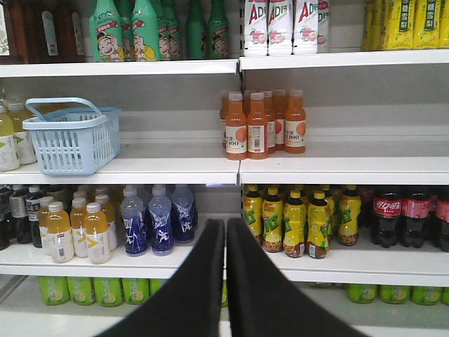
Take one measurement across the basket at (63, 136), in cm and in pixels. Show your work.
Physical span ≈ 25.2 cm
Opposite edges: (31, 136), (118, 136)
Span in pixels = 118 − 31 = 87 px
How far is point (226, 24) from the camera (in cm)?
110.1
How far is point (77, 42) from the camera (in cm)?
117.2
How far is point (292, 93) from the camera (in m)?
1.070
